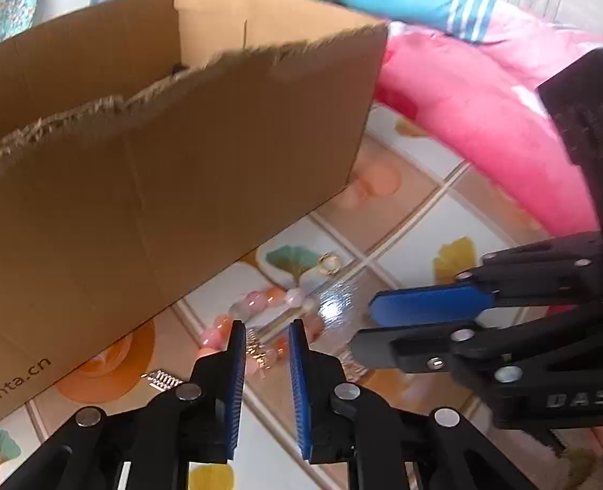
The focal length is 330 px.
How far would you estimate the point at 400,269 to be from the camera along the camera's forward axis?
0.617 ft

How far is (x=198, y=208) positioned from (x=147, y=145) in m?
0.04

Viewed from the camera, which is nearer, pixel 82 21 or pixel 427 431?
pixel 427 431

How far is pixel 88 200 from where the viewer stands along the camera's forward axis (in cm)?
8.0

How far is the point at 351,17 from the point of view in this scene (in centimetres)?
14.4

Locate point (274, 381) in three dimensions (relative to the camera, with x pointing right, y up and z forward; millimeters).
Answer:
(-11, -62, 138)

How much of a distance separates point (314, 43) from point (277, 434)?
0.523ft

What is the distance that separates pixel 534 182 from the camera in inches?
9.68

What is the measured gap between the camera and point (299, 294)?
6.27 inches

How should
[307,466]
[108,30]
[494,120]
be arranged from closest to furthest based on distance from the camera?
[307,466] → [108,30] → [494,120]

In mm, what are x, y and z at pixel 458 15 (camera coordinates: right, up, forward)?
(306, 425, 447)

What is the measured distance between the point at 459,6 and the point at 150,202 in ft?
2.12

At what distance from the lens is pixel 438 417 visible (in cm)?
6.6

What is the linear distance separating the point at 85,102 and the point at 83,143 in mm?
236

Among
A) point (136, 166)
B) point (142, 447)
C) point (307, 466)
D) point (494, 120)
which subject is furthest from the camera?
point (494, 120)

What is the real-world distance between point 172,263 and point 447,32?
0.67 metres

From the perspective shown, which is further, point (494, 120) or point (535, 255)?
point (494, 120)

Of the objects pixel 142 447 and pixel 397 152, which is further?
pixel 397 152

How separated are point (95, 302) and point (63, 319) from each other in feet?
0.05

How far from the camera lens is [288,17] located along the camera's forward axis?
0.17m

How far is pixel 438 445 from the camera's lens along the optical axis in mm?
59

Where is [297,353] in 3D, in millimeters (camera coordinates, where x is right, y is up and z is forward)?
(-1, -33, 96)

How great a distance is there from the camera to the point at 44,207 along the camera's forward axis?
0.224ft
